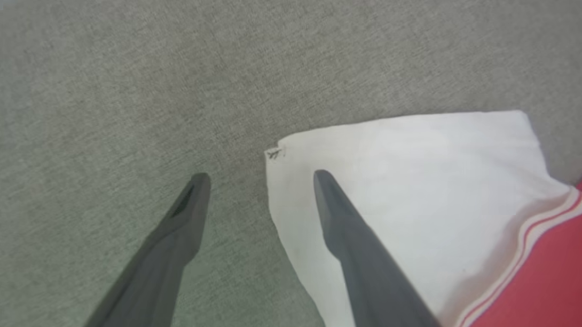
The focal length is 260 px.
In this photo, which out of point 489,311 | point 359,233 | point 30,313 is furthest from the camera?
point 489,311

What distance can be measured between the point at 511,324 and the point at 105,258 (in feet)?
0.705

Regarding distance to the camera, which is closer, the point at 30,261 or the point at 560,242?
the point at 30,261

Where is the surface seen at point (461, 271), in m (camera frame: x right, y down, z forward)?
(0.090, 0.057, 0.142)

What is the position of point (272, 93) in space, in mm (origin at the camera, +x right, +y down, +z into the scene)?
(-9, -35, 129)

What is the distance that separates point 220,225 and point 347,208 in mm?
66

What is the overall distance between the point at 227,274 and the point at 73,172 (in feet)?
0.288

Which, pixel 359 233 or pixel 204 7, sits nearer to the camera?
pixel 359 233

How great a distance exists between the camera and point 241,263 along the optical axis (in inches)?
4.94

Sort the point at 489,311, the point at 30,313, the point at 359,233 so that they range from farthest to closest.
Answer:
the point at 489,311, the point at 30,313, the point at 359,233

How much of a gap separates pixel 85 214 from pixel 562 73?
271 mm

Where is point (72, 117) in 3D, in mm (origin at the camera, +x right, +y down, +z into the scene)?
(-105, -22, 117)

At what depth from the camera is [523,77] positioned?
0.149 metres

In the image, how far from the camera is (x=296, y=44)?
131 mm

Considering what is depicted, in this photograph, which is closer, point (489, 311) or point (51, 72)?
point (51, 72)

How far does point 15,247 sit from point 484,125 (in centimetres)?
24.4

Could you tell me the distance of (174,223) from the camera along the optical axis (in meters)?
0.077

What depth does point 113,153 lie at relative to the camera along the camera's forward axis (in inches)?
4.68

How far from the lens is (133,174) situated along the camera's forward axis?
12.0 centimetres

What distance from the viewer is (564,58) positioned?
15.4cm

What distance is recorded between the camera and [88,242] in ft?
0.381

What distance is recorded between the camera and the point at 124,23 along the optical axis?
12.3 cm

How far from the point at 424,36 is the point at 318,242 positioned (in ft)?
0.398
